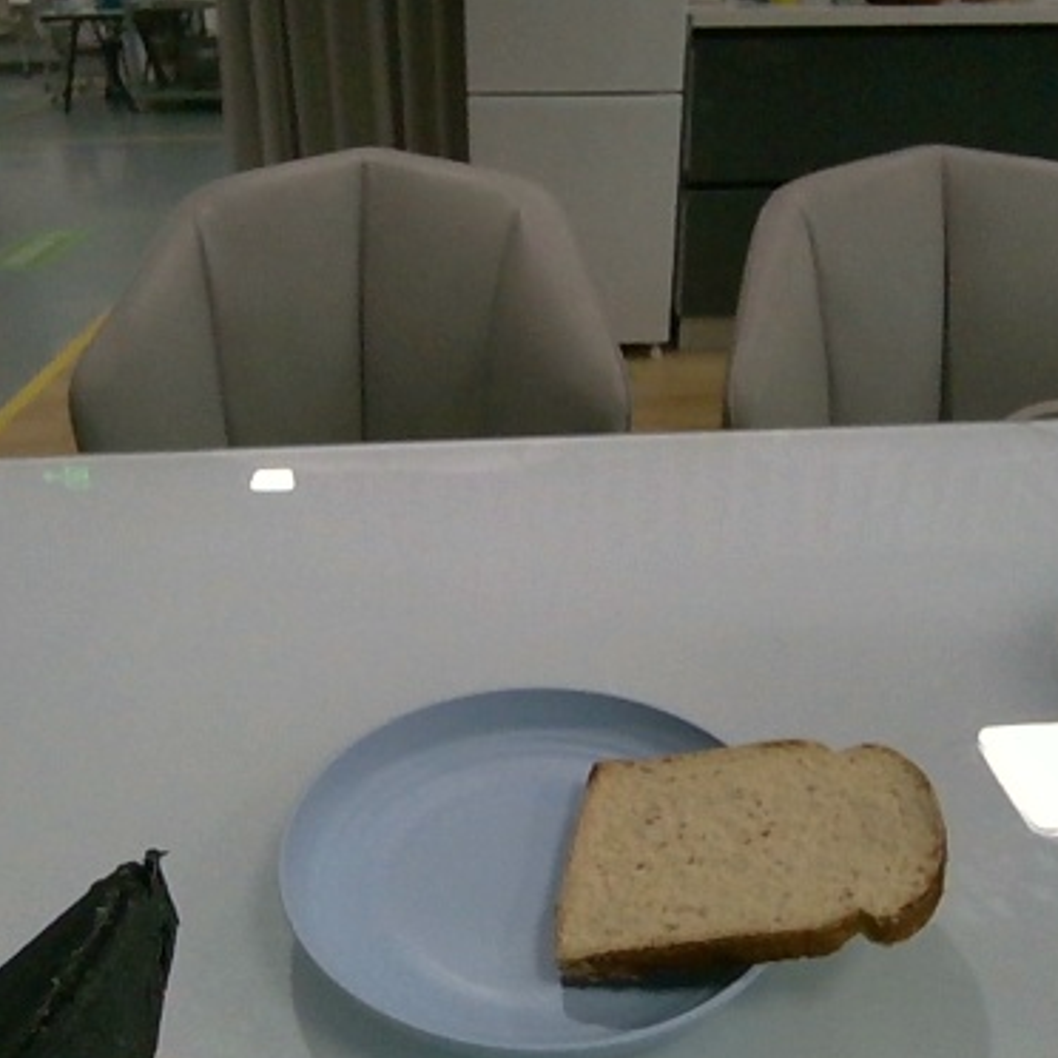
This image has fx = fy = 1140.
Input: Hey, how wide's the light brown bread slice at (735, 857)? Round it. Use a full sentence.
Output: The light brown bread slice at (735, 857) is approximately 13 centimetres in width.
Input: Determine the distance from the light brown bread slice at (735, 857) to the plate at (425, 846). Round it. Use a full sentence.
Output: As the crow flies, the light brown bread slice at (735, 857) to the plate at (425, 846) is 13 centimetres.
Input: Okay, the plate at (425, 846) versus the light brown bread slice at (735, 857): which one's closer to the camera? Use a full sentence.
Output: Between the plate at (425, 846) and the light brown bread slice at (735, 857), the one more in the foreground is the light brown bread slice.
